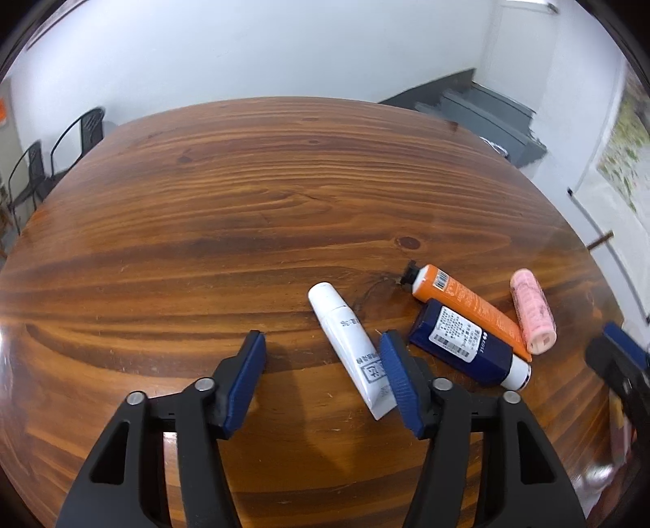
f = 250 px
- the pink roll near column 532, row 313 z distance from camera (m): 0.121
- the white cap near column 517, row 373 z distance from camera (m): 0.108
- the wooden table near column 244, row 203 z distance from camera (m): 0.207
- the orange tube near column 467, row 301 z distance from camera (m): 0.136
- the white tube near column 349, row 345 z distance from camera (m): 0.118
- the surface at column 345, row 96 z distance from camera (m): 1.403
